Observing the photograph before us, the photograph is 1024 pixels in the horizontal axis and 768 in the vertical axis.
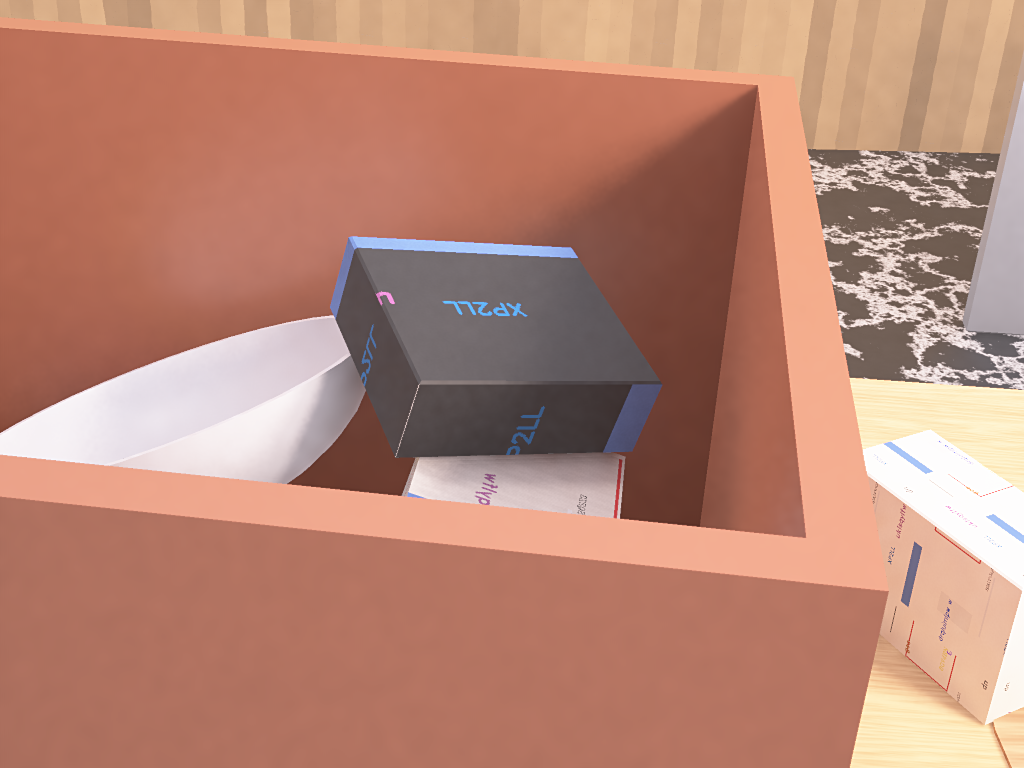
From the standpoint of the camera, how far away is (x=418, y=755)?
271 mm

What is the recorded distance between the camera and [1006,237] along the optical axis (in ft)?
7.29

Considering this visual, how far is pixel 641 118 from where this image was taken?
49.8cm

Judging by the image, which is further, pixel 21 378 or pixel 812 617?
pixel 21 378

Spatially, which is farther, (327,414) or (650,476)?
(650,476)

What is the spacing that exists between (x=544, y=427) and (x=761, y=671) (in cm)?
17.9

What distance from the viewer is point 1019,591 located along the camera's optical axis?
0.49 metres

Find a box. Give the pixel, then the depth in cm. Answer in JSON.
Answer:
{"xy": [952, 569], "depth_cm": 52.3}

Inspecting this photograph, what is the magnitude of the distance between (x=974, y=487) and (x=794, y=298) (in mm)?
249

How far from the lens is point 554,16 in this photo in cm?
289.4

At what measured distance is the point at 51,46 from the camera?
1.680 ft

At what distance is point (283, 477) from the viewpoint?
0.44 m

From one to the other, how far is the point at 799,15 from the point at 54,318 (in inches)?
101.96

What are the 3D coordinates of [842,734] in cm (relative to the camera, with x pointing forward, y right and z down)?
(25.5, 6.1, 6.5)

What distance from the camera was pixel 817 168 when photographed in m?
2.96

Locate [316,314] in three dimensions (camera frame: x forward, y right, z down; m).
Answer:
(0.554, -0.079, -0.028)

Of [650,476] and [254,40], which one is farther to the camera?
[650,476]

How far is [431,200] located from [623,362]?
5.16 inches
